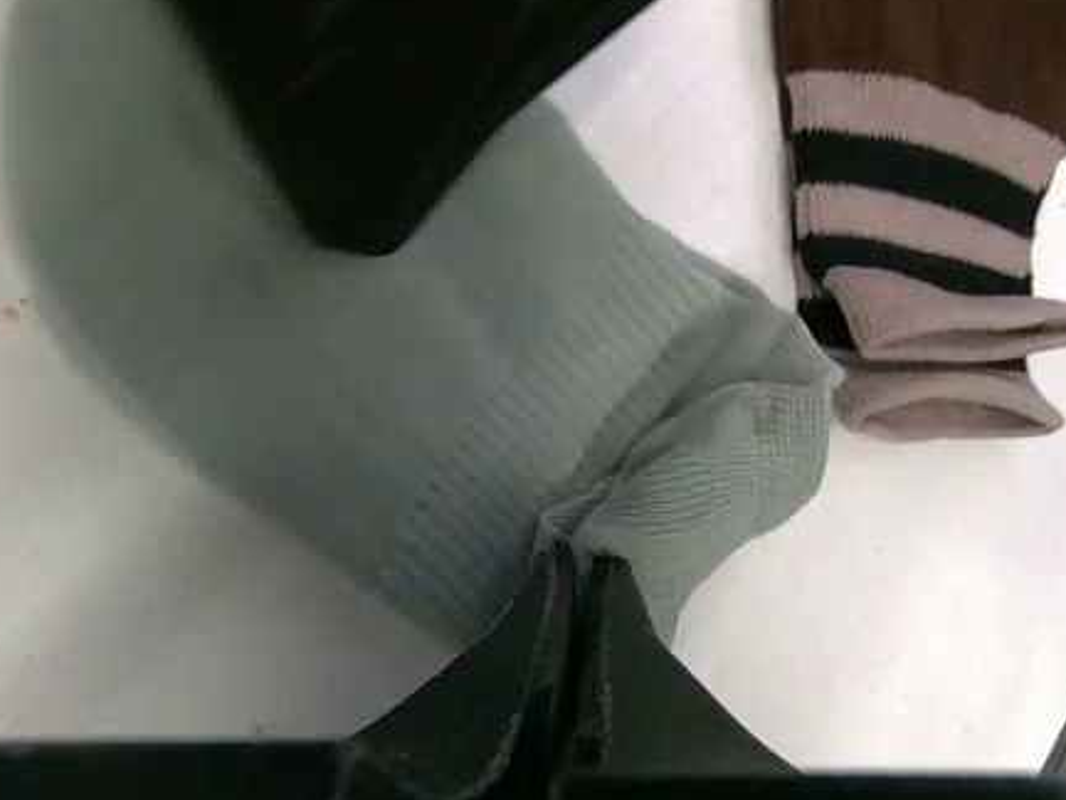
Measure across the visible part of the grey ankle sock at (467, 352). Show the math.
Real size ≈ 12.3 cm
Endpoints: (10, 30), (740, 545)
Apparent size = sqrt((740 - 10)^2 + (545 - 30)^2) = 893 px
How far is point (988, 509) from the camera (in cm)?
21.9
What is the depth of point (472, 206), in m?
0.149
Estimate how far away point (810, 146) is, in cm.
18.2
